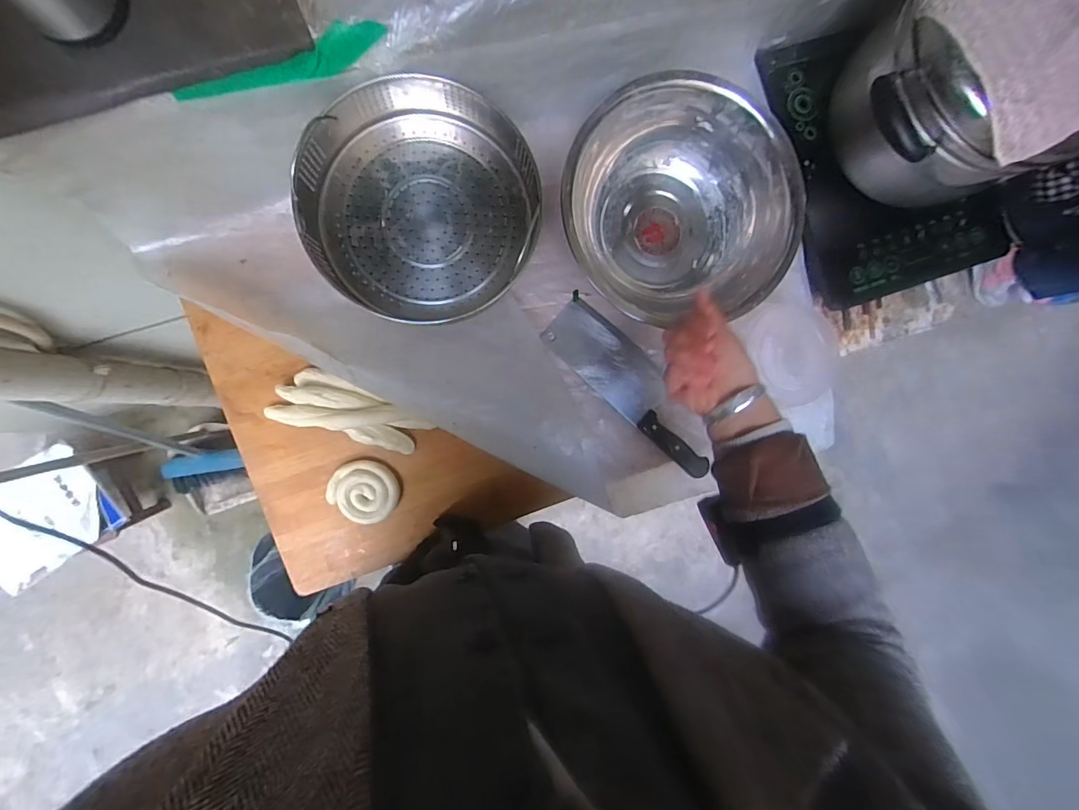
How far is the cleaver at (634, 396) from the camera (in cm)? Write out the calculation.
Edges: (548, 324), (709, 468)
Actual span ≈ 28.4 cm
Apparent span = sqrt((709 - 548)^2 + (468 - 324)^2) = 216 px
Focal length ≈ 470 px
Distance = focal length * actual span / apparent span = 470 * 28.4 / 216 = 61.8 cm
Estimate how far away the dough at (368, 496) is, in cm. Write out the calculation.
Edges: (325, 492), (401, 492)
Actual span ≈ 9.5 cm
Apparent span = 401 - 325 = 76 px
Distance = focal length * actual span / apparent span = 470 * 9.5 / 76 = 58.8 cm
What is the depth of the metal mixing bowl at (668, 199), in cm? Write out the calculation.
Edges: (665, 71), (665, 328)
Actual span ≈ 31.4 cm
Apparent span = 328 - 71 = 257 px
Distance = focal length * actual span / apparent span = 470 * 31.4 / 257 = 57.4 cm
